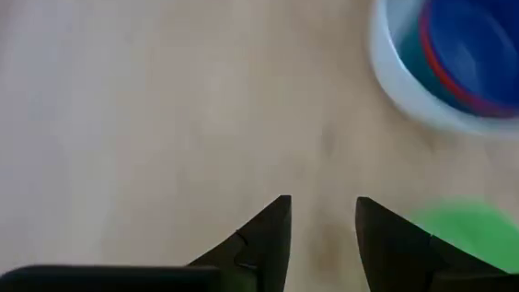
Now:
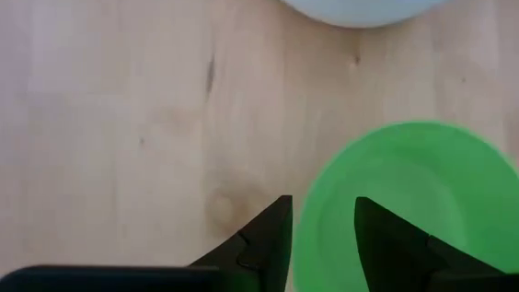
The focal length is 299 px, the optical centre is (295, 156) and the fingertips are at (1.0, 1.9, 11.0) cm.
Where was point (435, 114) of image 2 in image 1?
[483, 204]
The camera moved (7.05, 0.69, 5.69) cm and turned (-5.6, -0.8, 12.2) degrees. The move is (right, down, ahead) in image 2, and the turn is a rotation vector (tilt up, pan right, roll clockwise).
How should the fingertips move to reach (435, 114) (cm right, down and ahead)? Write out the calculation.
Same point in image 1: (483, 204)
Lens distortion: small
Corrected for the turn = (483, 204) rotated by (5.6, 0.8, -12.2) degrees = (491, 134)
Shift in x = 491 - 435 = 56 px
Pixels from centre = 491 - 295 = 196 px
Depth = (focal length * move right - pixels from centre * move ahead) / shift = (299 * 7.05 - 196 * 5.69) / 56 = (2107.95 - 1115.24) / 56 = 992.71 / 56 = 17.7 cm
Right of the camera = (x - centre x) * depth / focal length = (435 - 295) * 17.7 / 299 = 8.3 cm
Down from the camera = (y - centre y) * depth / focal length = (114 - 156) * 17.7 / 299 = -2.5 cm
Offset = (right, down, depth) - fingertips = (8.3, -2.5, 17.7) - (1.0, 1.9, 11.0) = (7.3, -4.4, 6.7) cm
Between the fingers? no
